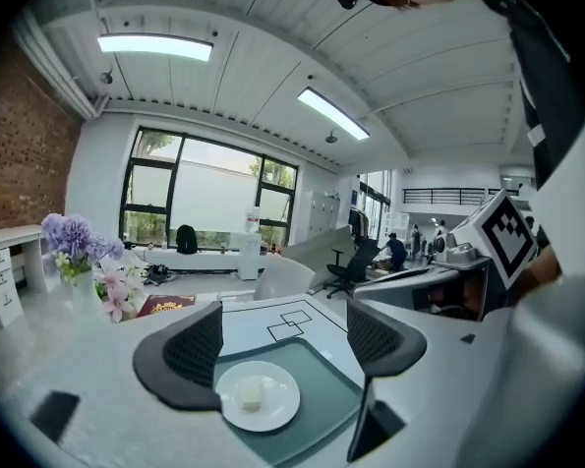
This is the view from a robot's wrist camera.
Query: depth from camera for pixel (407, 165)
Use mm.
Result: 2602 millimetres
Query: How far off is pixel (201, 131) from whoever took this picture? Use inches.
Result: 84.2 inches
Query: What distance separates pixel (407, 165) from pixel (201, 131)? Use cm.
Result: 422.8 centimetres
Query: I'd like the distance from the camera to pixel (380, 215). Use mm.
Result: 5736 millimetres
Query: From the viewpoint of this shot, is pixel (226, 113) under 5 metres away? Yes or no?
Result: Yes
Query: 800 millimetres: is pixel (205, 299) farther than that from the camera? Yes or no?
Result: Yes
